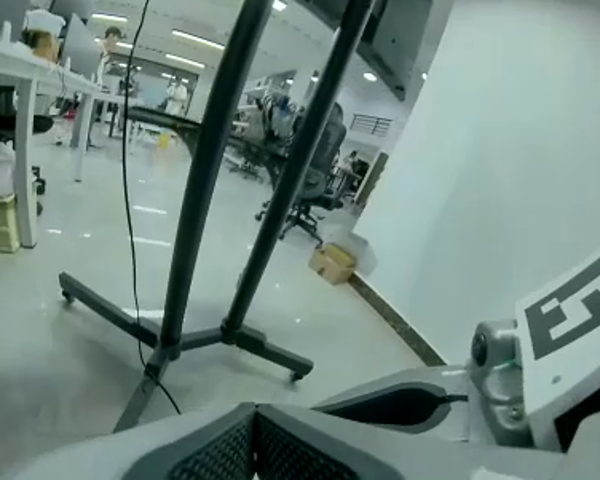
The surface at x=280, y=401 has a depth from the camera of 0.608 meters.
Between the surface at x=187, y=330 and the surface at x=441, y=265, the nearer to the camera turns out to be the surface at x=187, y=330.
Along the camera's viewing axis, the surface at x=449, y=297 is 1.237 meters out.
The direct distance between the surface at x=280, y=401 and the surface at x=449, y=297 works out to 1.090 meters.
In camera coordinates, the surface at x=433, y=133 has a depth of 1.474 meters.
